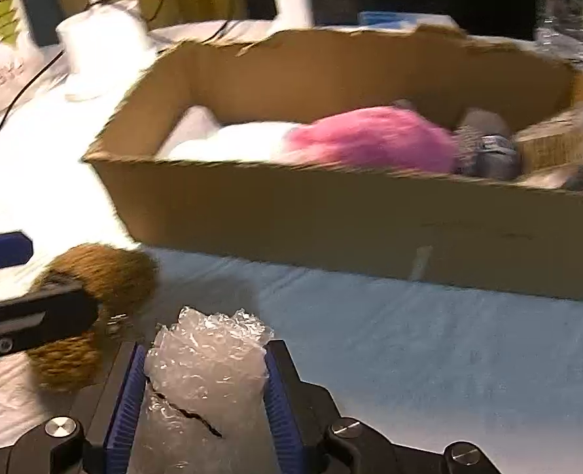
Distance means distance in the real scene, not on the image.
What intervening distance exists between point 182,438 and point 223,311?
7.7cm

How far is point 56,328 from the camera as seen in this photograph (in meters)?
0.118

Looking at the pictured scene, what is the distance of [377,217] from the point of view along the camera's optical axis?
14.6cm

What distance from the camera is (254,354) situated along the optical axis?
0.114 metres

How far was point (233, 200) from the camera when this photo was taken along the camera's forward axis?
0.510 ft

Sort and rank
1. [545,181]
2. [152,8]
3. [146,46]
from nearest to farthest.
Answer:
[545,181] < [146,46] < [152,8]

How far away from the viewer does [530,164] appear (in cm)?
17.1

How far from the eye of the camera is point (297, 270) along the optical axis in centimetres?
18.8

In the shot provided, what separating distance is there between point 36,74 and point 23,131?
95 mm

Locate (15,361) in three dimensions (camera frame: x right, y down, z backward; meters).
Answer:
(-0.133, 0.063, -0.158)

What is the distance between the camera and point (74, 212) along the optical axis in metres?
0.230

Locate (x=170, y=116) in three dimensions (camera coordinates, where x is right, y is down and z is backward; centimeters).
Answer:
(-7.0, -7.2, -22.5)

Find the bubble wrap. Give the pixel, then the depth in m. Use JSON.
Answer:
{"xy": [201, 394], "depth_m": 0.107}

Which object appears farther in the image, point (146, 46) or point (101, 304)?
point (146, 46)

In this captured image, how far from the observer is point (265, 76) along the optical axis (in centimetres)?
24.0

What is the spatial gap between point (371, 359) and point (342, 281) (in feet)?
0.133

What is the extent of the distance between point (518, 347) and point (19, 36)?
493mm

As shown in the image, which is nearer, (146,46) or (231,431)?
(231,431)
